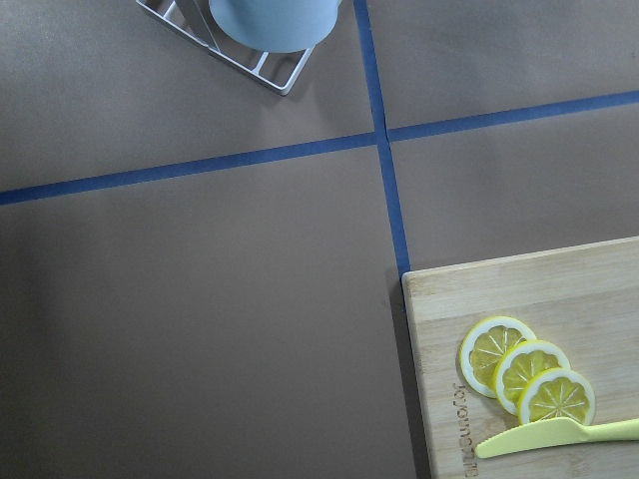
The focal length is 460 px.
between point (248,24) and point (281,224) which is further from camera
point (281,224)
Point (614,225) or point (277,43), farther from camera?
point (614,225)
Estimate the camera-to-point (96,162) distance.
35.3 centimeters
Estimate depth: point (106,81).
35.4 centimeters
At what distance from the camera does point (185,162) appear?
35.4 centimeters
